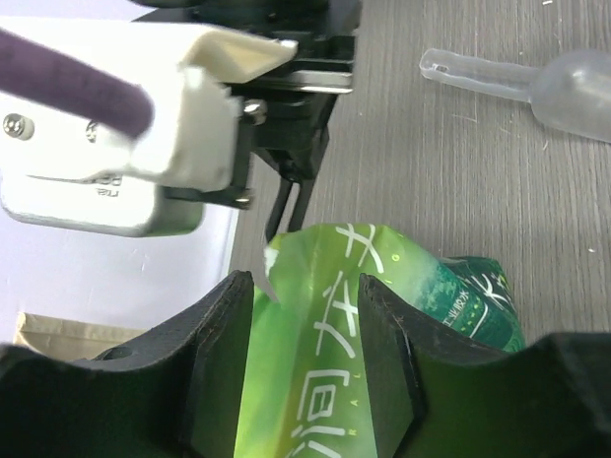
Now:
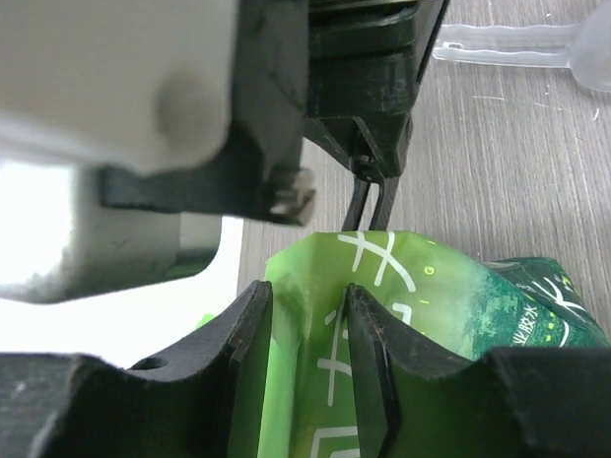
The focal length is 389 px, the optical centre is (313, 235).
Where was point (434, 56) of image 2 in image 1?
[422, 75]
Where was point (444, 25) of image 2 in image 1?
[436, 47]
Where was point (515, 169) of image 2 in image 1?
[477, 183]
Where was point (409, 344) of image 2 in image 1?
on the gripper
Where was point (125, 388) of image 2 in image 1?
on the gripper
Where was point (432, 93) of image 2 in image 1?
[418, 106]
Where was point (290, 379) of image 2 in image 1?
[278, 326]
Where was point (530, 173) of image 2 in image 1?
[488, 188]
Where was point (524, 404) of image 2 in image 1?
on the gripper
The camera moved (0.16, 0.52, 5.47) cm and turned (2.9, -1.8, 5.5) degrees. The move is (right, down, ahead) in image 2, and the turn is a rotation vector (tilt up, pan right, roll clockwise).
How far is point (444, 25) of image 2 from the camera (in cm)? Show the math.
Same point in image 1: (436, 47)
Lens distortion: small
With the camera's turn undone = (436, 47) rotated by (-2.9, 1.8, -5.5) degrees = (429, 58)
Disparity in y = 58 - 25 = 33 px
Pixels from centre = 58 - 235 = -177 px
Depth = (focal length × move down - pixels from centre × move ahead) / disparity = (389 × 0.52 - (-177) × 5.47) / 33 = (202.28 - (-968.19)) / 33 = 1170.47 / 33 = 35.5 cm
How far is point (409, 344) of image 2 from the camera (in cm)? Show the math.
Same point in image 1: it moves with the camera, so can't triangulate
Depth ≈ 7.9 cm
